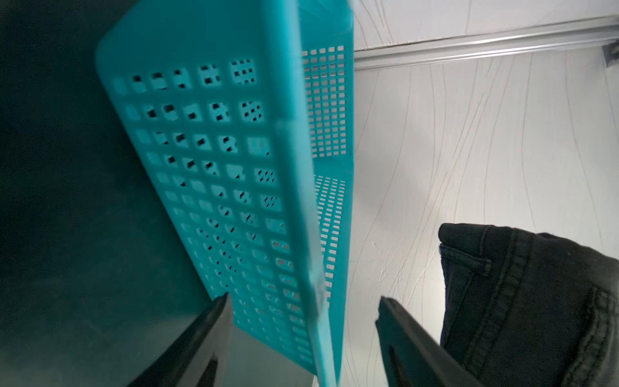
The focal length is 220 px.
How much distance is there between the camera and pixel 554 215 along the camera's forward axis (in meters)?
0.422

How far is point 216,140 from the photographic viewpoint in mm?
88

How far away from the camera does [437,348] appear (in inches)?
2.37

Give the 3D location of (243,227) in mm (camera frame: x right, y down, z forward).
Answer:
(-32, 17, 107)

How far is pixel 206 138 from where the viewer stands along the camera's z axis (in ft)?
0.294

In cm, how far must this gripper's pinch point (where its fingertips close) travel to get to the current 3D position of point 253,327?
9.4

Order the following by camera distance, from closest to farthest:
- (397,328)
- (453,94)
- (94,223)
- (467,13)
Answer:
(397,328)
(94,223)
(467,13)
(453,94)

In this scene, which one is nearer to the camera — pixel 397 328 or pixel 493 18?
pixel 397 328

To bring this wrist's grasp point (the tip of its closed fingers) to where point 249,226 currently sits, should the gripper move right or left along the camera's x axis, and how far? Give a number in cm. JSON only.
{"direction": "left", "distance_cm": 2.9}

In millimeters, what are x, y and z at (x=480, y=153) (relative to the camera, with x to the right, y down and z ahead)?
(348, -69, 436)

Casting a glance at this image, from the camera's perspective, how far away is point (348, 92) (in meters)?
0.287

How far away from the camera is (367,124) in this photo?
0.475m

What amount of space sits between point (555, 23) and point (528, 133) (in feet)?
0.546

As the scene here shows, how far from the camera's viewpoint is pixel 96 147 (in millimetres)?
103

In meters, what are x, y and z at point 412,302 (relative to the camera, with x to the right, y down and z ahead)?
(0.254, 0.255, 0.522)

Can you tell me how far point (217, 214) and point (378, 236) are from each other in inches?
18.30

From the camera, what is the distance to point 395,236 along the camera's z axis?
504mm

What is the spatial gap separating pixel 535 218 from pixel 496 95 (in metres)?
0.243

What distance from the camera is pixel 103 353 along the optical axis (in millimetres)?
109

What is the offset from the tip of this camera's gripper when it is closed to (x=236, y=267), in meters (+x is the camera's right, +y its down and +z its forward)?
(-0.043, -0.007, 0.035)

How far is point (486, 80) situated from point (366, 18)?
0.261m

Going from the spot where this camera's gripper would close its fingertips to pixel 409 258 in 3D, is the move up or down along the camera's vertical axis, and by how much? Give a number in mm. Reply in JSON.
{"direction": "down", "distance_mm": 99}

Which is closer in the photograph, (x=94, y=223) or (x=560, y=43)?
(x=94, y=223)

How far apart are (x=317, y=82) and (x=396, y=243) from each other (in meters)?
0.386

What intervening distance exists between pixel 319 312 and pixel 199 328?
0.060 meters

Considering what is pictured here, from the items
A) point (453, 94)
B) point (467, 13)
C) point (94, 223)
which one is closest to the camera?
point (94, 223)

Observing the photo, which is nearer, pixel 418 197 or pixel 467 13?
pixel 467 13
